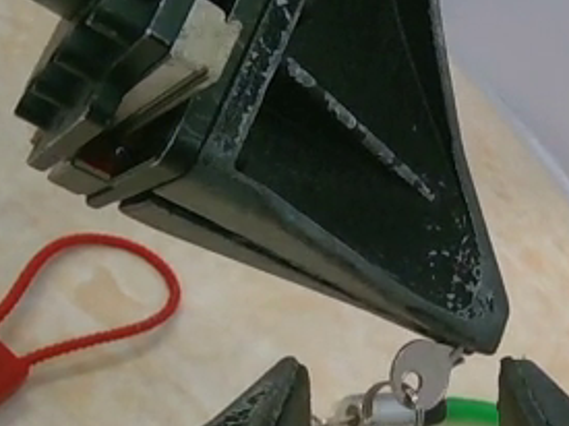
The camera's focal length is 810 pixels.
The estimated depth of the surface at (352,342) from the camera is 44.8 centimeters.
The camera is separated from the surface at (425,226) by 15.9 centimeters.
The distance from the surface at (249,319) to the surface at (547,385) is 31.2 centimeters.
